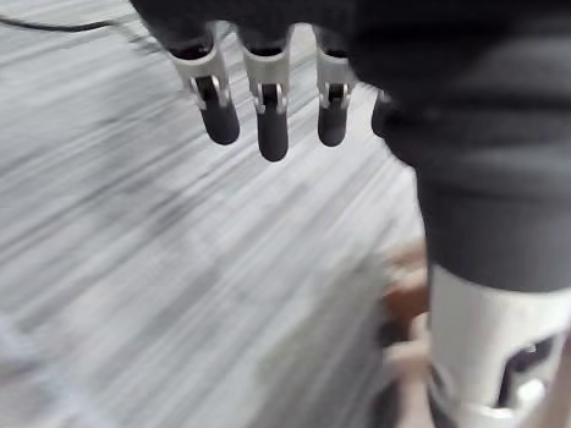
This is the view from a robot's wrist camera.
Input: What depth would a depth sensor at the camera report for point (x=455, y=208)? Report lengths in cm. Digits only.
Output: 6.7
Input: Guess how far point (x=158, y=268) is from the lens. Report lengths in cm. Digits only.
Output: 56.7
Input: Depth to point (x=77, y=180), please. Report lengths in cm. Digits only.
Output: 56.9
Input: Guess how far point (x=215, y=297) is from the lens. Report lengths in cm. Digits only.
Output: 57.9
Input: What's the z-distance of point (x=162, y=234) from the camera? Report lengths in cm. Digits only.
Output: 58.1
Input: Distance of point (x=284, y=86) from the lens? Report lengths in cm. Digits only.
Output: 16.5
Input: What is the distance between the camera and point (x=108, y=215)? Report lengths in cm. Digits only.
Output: 56.7
